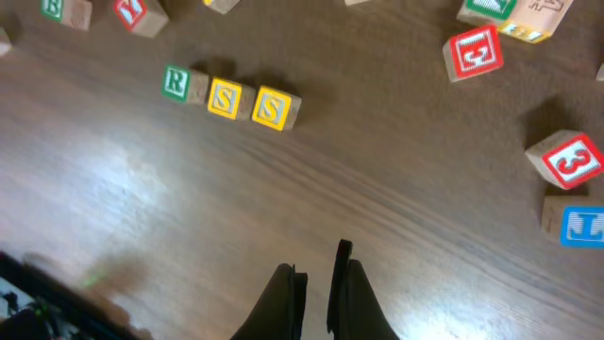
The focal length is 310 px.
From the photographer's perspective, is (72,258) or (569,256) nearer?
(569,256)

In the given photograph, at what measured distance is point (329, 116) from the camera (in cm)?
28.5

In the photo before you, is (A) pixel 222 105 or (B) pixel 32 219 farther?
(B) pixel 32 219

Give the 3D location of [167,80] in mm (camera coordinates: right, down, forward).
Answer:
(-126, -85, 293)

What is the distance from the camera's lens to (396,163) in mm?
277

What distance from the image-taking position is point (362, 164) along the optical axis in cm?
28.6

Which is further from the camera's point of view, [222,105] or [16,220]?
[16,220]

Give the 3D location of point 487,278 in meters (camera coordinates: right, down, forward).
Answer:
(0.170, 0.098, 0.274)

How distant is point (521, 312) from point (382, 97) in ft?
0.748

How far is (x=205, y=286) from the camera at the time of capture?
371 millimetres

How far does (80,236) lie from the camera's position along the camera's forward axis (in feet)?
1.367

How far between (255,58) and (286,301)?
268 millimetres

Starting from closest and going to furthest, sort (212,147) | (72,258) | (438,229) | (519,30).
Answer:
(519,30), (438,229), (212,147), (72,258)

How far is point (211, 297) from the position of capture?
371mm

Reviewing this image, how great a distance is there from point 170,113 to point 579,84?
1.205ft

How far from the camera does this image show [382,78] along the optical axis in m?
0.266

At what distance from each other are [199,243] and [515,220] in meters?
0.321

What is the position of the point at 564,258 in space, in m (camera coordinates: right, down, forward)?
(0.222, 0.074, 0.253)

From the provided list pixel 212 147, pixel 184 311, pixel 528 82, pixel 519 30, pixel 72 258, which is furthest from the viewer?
pixel 72 258

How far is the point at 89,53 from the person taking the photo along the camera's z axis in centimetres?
34.9

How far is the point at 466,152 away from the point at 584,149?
74 millimetres

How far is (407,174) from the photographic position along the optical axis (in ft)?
0.905

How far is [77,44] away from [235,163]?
0.775ft
